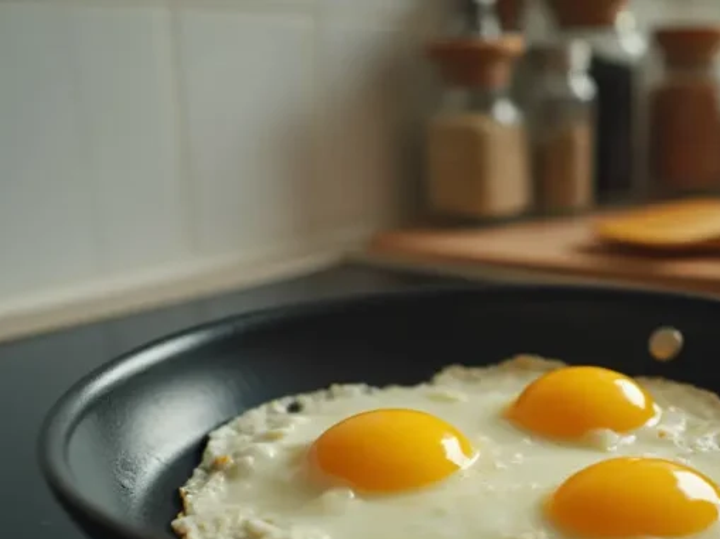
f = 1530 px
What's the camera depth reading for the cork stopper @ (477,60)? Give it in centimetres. approx. 78.6 cm
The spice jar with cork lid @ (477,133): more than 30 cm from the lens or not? yes
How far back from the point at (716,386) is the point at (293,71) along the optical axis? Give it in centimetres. approx. 20.1 cm
